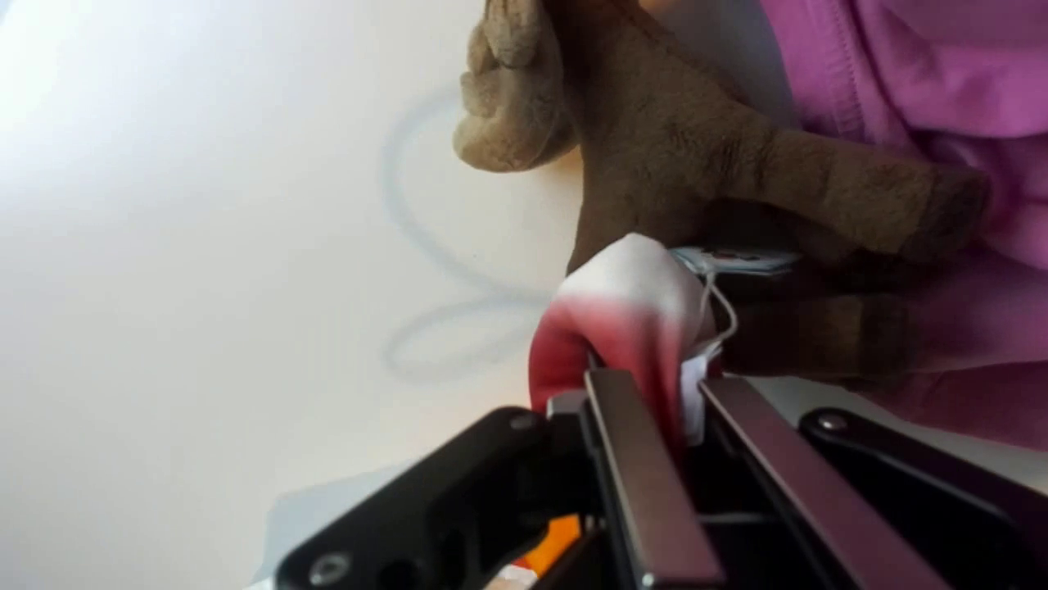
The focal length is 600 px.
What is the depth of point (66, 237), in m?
0.358
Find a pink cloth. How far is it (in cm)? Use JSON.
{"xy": [919, 72], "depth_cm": 18.4}
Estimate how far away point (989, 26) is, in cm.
17.4
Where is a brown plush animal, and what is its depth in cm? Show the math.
Pixel: (584, 76)
Edge pixels: (463, 75), (884, 286)
Apparent size = sqrt((884 - 463)^2 + (286 - 75)^2) = 471 px
Physical size: about 16.9 cm
Depth = focal length * physical size / apparent size = 600 * 16.9 / 471 = 21.5 cm
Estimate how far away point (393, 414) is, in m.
0.321
